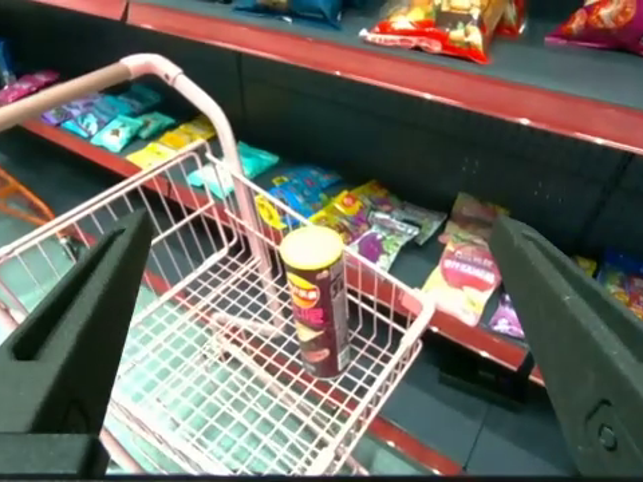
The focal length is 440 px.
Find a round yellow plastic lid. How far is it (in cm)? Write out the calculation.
Location: (312, 245)
Endpoints: (280, 247), (342, 247)
Span in the image = 342 − 280 = 62 px
True span ≈ 6.7 cm
Depth = focal length × true span / span in the image = 440 × 6.7 / 62 = 47.5 cm
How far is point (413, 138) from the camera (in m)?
0.95
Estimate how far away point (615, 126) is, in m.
0.47
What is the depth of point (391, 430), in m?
1.03
